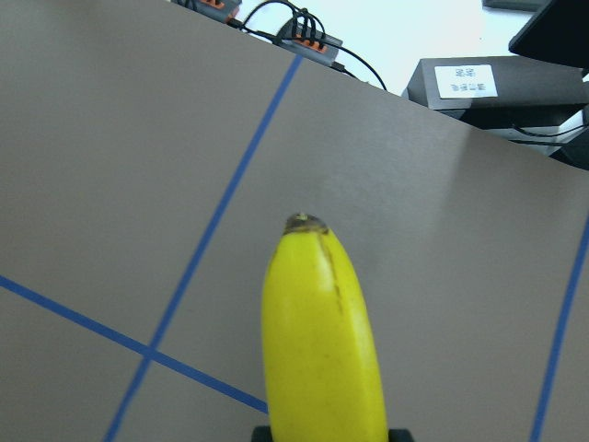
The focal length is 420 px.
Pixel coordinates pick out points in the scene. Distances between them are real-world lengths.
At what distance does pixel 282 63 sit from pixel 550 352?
46.1cm

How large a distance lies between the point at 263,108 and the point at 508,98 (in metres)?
0.337

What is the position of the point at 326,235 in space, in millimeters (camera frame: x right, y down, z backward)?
(11, 6, -152)

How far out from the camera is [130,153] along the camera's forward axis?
50.8 cm

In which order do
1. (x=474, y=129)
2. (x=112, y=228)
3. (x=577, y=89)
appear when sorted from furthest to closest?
(x=577, y=89) → (x=474, y=129) → (x=112, y=228)

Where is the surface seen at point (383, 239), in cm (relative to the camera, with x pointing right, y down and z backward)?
(10.2, 2.3, -49.0)

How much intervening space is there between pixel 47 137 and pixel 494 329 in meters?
0.564

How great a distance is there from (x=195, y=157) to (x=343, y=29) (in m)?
0.343

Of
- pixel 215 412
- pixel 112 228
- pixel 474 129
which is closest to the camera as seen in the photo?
pixel 215 412

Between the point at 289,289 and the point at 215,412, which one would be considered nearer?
the point at 289,289

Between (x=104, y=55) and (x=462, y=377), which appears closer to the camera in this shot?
(x=462, y=377)

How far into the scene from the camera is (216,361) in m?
0.451

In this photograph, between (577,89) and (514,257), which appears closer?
(514,257)

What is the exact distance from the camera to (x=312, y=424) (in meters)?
0.127

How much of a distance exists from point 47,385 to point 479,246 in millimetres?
494

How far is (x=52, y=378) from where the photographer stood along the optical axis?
17.44 inches

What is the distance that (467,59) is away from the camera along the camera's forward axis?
594mm

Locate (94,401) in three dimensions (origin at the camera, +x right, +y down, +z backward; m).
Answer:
(-0.207, 0.189, -0.438)

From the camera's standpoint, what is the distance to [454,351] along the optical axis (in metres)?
0.460

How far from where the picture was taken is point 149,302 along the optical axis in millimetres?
465

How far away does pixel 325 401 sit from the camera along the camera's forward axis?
128mm

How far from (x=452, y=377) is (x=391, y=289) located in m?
0.110

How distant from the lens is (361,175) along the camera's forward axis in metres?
0.508
